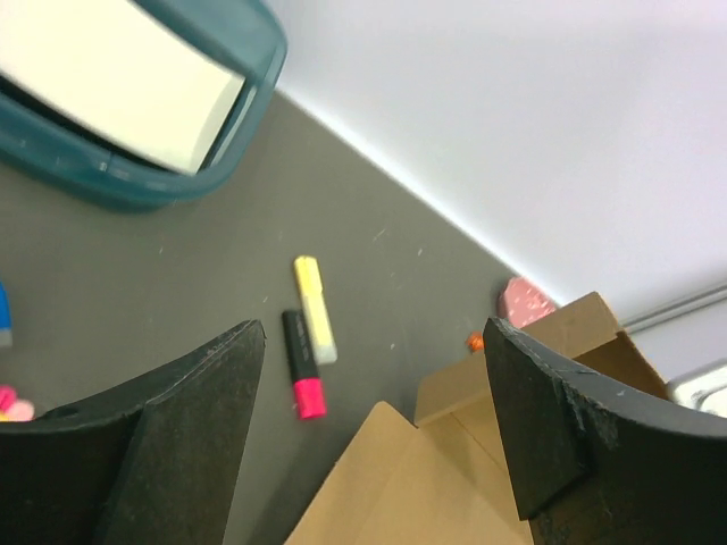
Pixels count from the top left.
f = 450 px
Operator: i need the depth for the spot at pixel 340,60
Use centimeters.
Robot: Maybe 60.0cm.
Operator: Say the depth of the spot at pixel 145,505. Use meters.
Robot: Close to 0.075m.
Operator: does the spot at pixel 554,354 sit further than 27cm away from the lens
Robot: No
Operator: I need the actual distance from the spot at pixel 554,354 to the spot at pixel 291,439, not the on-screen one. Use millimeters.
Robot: Estimated: 322mm.
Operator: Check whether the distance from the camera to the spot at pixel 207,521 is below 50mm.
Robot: No
